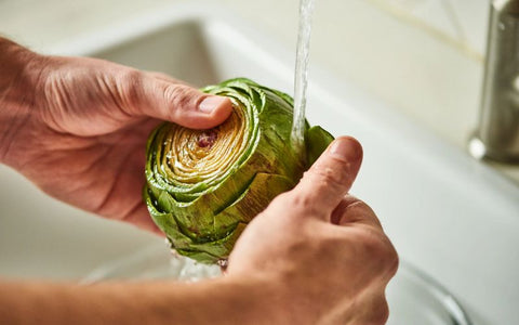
<question>How long is the artichoke seen at column 224, row 169 in reality (millimeters)?</question>
<answer>98 millimeters.</answer>
